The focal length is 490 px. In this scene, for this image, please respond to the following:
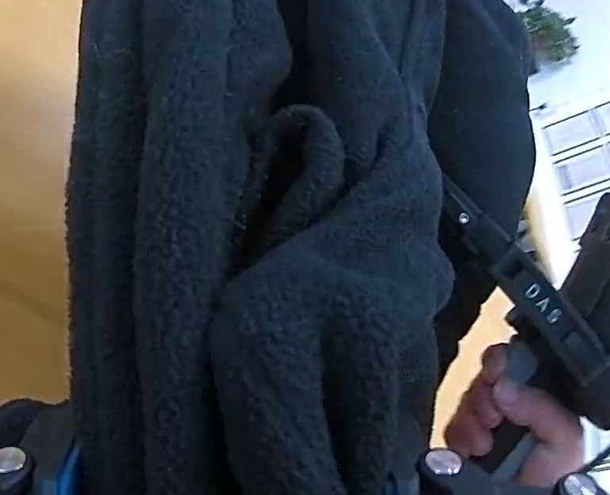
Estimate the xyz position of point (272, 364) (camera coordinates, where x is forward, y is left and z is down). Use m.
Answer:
(0.074, 0.005, 0.018)

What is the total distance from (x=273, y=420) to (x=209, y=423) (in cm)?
1.3

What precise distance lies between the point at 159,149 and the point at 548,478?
0.817 ft

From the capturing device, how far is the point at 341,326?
82 mm

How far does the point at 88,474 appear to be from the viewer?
7.7 centimetres

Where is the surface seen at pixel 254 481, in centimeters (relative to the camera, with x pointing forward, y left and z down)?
(7.1, 0.7, 3.8)

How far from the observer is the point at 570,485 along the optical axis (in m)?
0.076

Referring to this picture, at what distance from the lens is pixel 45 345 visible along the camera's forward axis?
24.1 centimetres

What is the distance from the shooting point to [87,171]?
84 mm

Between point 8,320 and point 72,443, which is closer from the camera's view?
point 72,443

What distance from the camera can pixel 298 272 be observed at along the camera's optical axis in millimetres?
84

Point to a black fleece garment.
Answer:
(282, 191)

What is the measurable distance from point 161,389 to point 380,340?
0.126 ft

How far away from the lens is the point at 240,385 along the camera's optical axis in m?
0.074

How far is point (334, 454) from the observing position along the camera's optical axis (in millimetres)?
80

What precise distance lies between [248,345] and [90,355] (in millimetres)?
31

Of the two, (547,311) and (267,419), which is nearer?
(267,419)
